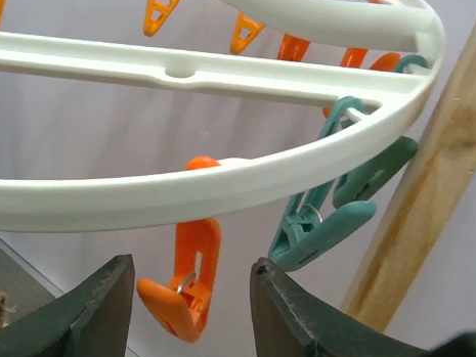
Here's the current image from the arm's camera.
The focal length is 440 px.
Question: Compute the lateral displacement of the orange clip at pixel (x=197, y=240) from the center of the fingertips. (Unit: metres) Format: JSON Use signs: + is left.
Answer: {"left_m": -0.003}

